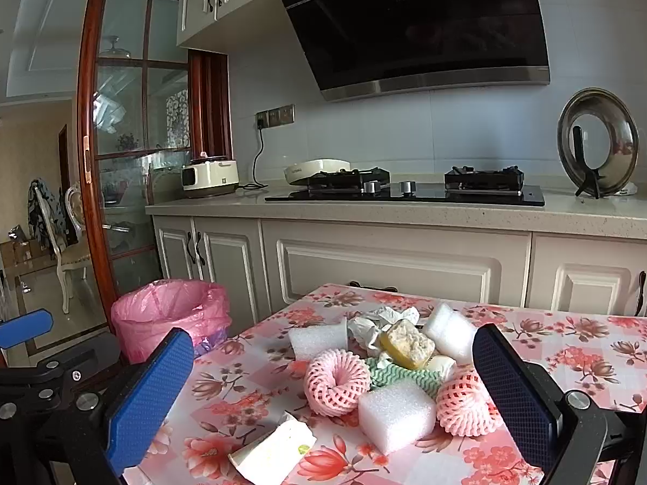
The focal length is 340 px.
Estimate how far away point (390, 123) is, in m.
1.281
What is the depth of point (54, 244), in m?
1.952
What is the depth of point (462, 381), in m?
0.306
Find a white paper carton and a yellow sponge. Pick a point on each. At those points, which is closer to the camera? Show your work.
White paper carton: pixel (274, 447), depth: about 28.5 cm
Yellow sponge: pixel (408, 344), depth: about 41.5 cm
Comparison: 28.5 < 41.5
Answer: white paper carton
